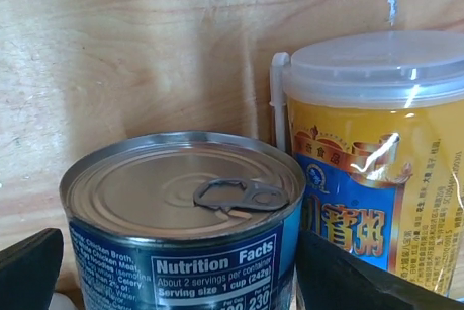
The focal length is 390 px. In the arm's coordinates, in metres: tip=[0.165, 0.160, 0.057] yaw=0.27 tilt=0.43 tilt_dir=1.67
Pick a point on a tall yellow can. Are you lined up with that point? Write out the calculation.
Tall yellow can: pixel (386, 106)
Going straight down, the gripper lands at: (177, 241)
Error right in the image ≈ 0.062 m
Error up in the image ≈ 0.054 m
Image right, in the arm's axes = (cos(yaw), sin(yaw)) = (cos(0.27), sin(0.27)) = (0.964, 0.267)
Image up, in the arm's axes = (-sin(yaw), cos(yaw)) = (-0.267, 0.964)
Move = error right × image right + error up × image up = 0.062 × (0.964, 0.267) + 0.054 × (-0.267, 0.964) = (0.045, 0.069) m
New position = tip + move = (0.165, 0.160) + (0.045, 0.069) = (0.210, 0.229) m
Distance to move = √(0.045² + 0.069²) = 0.082 m
Lined up (within 0.02 m)? 0.082 ≥ 0.02, so no
